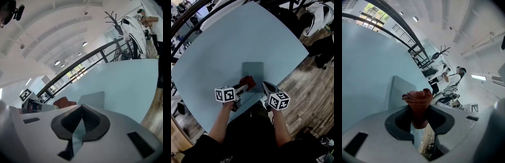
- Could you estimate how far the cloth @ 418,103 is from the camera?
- around 8.2cm
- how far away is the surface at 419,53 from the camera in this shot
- around 400.2cm
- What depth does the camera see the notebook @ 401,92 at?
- around 17.8cm
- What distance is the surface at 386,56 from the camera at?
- around 19.8cm
